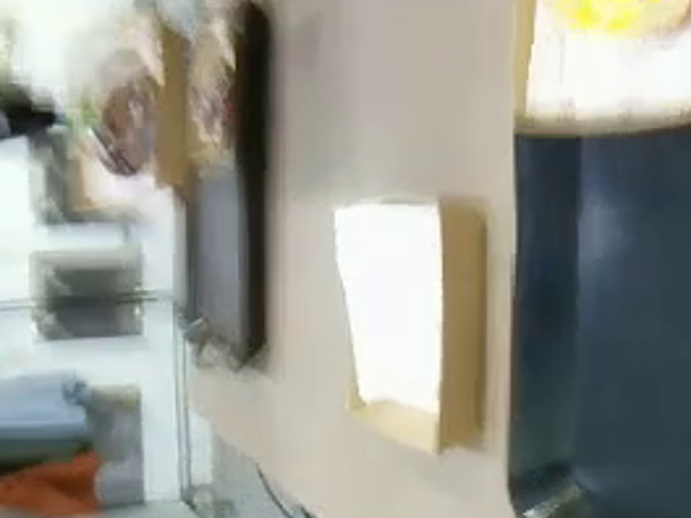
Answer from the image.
From this vantage point, how far off is the point at <69, 349>, in meters?

approximately 4.221 m

What's the difference between how far the point at <221, 310> is and how far the point at <448, 168> is from the camera, in meters?

approximately 0.451 m

Of the point at <17, 289> and the point at <213, 116>, which lies nearer to the camera?

the point at <213, 116>

i need the depth for the point at <221, 281>
Measure in meters.

approximately 0.990 m

Does the point at <553, 401> lie beyond 0.2 m of the camera? Yes or no?

yes

Measure the straight-line distance from the point at <213, 116> to the point at <69, 349>. Measure in meters.

approximately 3.555 m

